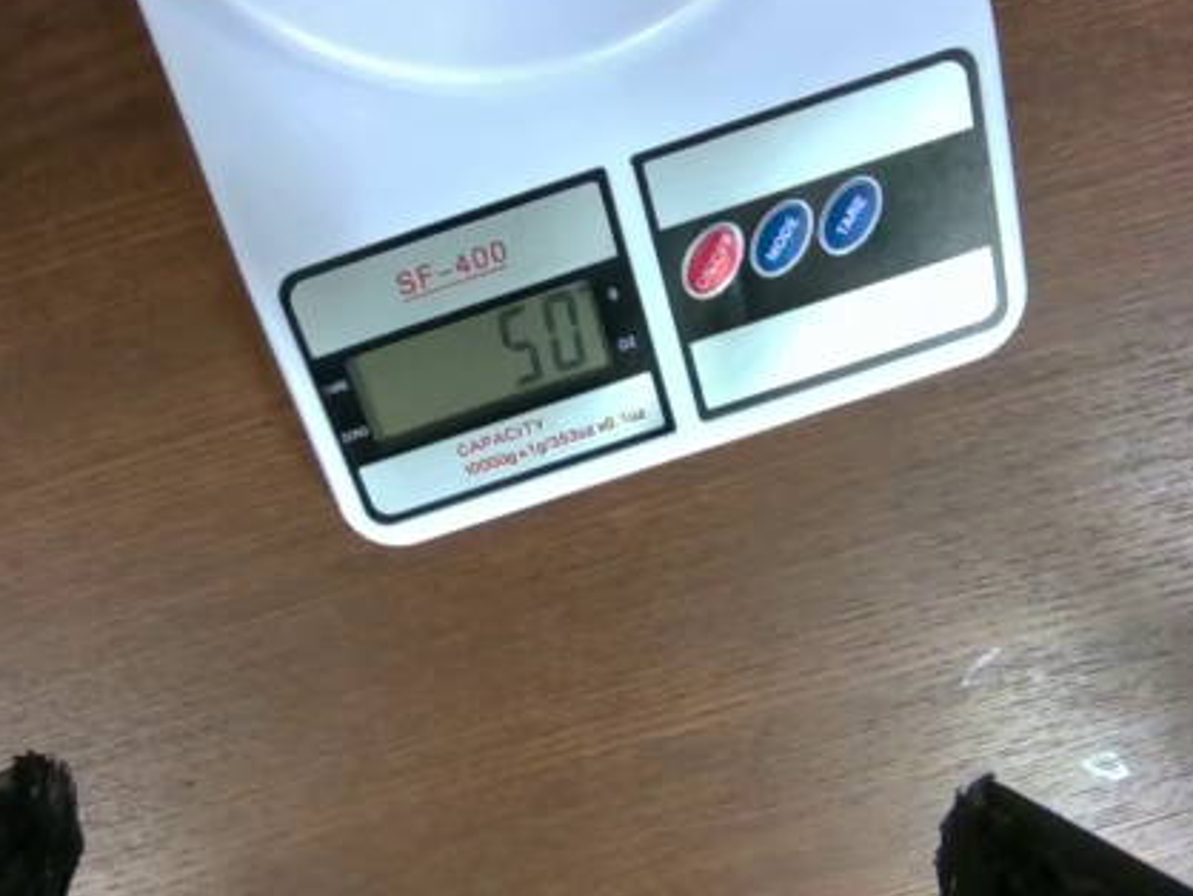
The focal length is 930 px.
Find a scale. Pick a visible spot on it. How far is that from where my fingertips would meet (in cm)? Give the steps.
Where the fingertips would meet: pixel (517, 825), depth ≈ 9.5 cm
Scale: pixel (472, 155), depth ≈ 17.7 cm
Ahead = object depth − fingertip depth = 17.7 − 9.5 = 8.2 cm
Right of the fingertips ≈ -1.0 cm
Down from the fingertips ≈ -9.9 cm
Distance = √(ahead² + right² + down²) = √(8.2² + (-1.0)² + (-9.9)²) = 12.9 cm
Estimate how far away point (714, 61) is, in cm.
17.4
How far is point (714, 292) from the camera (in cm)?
18.9
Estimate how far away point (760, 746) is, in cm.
23.1
